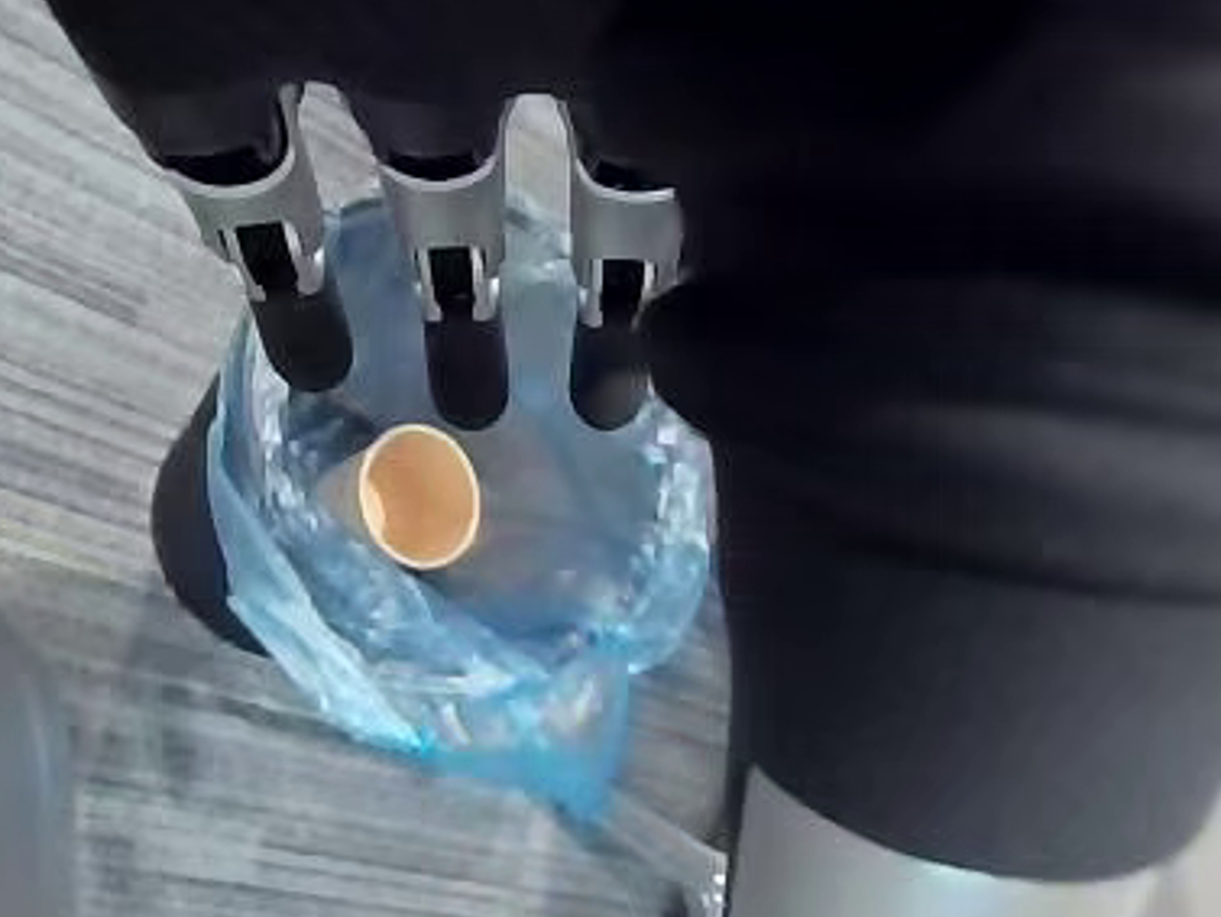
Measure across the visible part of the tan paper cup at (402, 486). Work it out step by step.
Actual span ≈ 8.1 cm
Opposite edges: (367, 451), (465, 549)
Span in the image = √((465 − 367)² + (549 − 451)²) = 139 px
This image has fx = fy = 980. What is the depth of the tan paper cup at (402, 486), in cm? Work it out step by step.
Depth = focal length × actual span ÷ span in the image = 980 × 8.1 ÷ 139 = 57.1 cm
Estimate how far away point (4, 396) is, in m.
0.545
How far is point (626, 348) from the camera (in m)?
0.154
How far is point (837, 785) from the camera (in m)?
0.065
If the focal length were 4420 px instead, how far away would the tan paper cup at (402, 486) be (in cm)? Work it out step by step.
Depth = focal length × actual span ÷ span in the image = 4420 × 8.1 ÷ 139 = 257.6 cm
